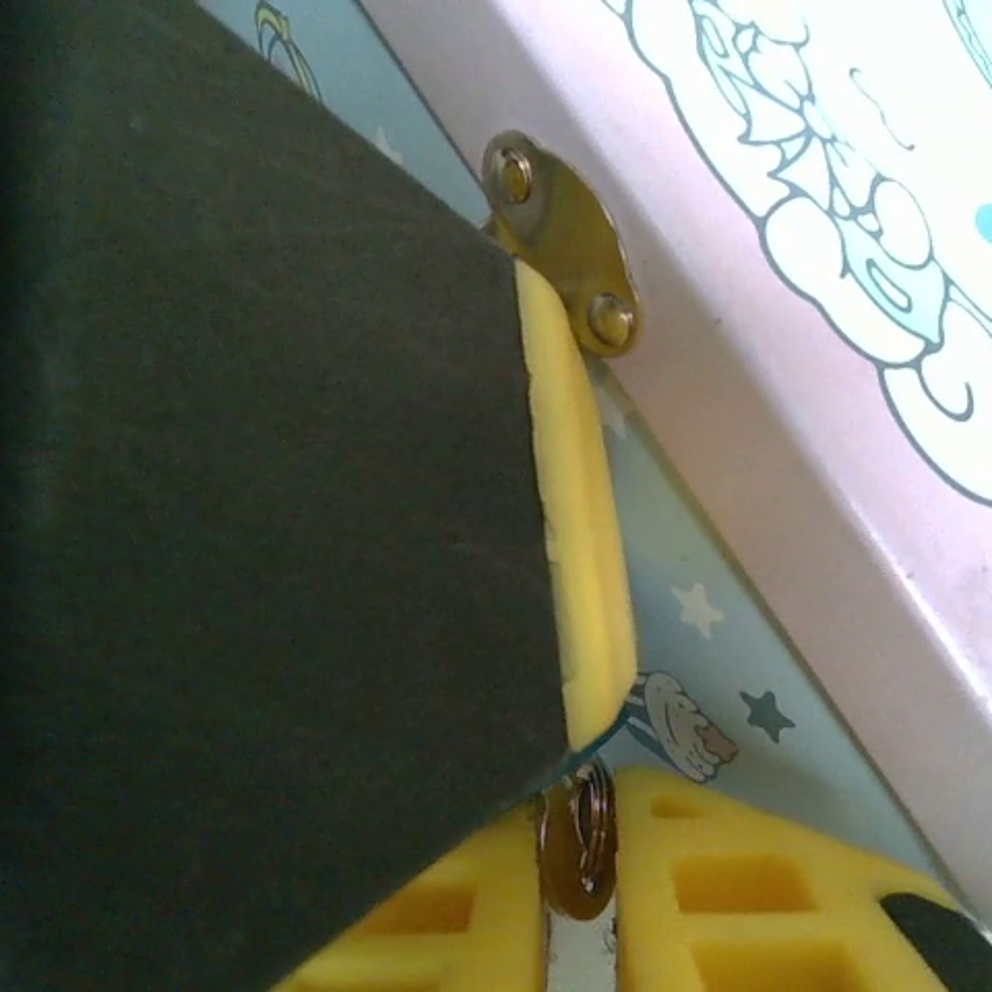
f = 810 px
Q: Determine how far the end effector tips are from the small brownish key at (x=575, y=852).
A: around 14 millimetres
